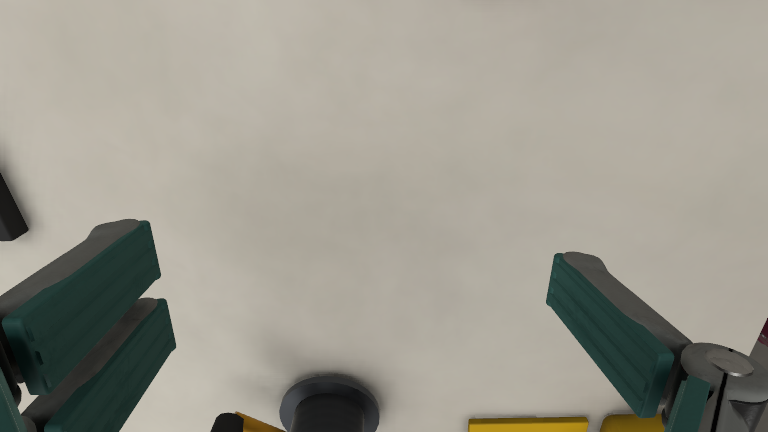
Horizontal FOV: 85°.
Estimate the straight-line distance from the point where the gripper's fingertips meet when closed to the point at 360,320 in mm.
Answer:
253

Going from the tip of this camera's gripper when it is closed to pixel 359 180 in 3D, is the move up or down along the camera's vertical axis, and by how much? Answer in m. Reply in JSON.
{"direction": "up", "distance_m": 0.047}

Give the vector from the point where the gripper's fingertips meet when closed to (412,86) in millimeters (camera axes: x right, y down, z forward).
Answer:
(26, -107, 148)

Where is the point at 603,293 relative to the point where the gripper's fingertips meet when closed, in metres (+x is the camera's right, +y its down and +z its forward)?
(0.064, 0.000, -0.022)

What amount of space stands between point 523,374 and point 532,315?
0.238ft

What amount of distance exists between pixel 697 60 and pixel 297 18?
257 mm

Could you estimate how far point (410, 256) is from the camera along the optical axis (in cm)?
34.1

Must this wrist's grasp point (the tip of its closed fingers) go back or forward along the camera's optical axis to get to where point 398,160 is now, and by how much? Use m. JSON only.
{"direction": "forward", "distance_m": 0.172}

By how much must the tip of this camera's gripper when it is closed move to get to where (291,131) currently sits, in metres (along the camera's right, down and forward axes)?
(-0.058, -0.080, 0.164)

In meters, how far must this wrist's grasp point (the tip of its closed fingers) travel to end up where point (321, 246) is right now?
0.212

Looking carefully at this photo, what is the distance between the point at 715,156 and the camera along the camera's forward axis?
298 mm

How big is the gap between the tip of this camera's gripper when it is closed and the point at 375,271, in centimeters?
21.9

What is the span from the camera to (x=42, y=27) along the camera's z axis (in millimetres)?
266

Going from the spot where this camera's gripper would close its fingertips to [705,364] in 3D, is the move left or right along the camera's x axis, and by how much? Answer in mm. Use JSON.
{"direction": "right", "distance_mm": 71}

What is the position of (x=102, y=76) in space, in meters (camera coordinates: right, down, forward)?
(-0.189, -0.093, 0.280)

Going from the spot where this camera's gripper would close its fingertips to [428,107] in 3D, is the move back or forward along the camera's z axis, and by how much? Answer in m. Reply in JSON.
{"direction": "forward", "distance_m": 0.154}

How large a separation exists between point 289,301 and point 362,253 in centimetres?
8.2

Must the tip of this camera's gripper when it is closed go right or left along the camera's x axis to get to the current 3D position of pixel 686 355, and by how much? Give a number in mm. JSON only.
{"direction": "right", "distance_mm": 70}

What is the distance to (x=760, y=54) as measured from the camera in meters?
0.266

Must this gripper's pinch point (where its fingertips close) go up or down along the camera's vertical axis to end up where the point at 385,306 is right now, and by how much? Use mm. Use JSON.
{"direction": "down", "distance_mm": 59}
